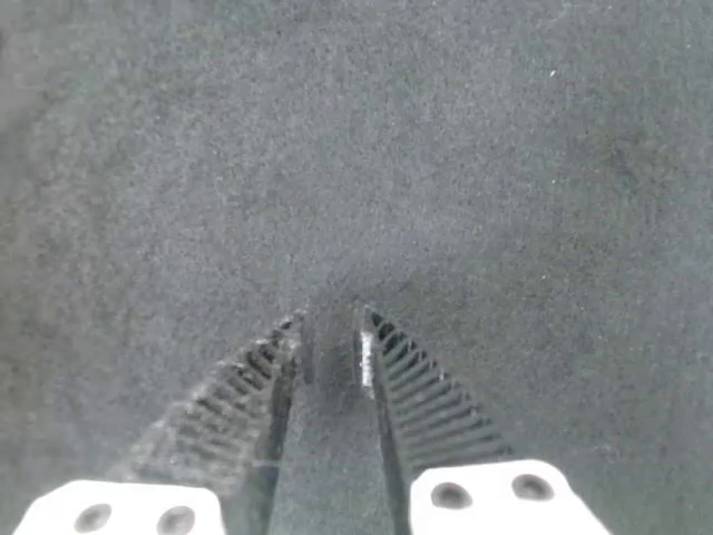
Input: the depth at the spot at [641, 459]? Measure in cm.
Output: 15.5
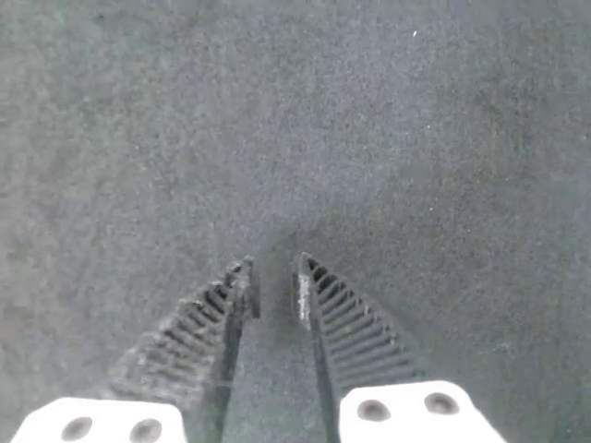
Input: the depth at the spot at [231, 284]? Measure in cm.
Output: 11.4
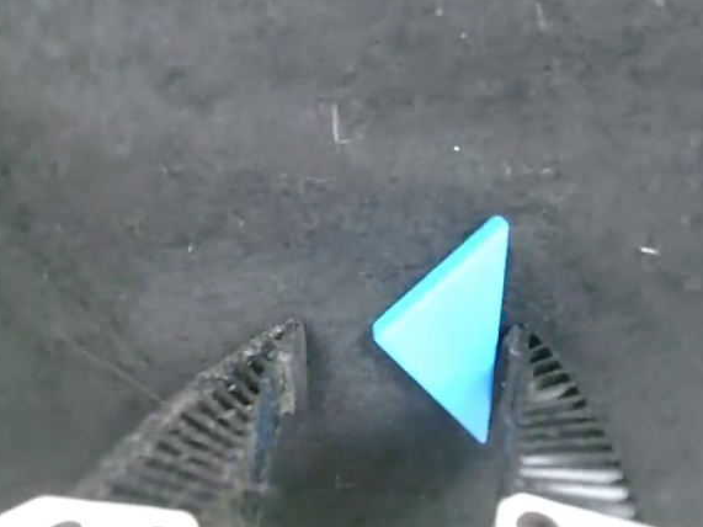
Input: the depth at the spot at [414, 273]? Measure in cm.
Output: 12.6
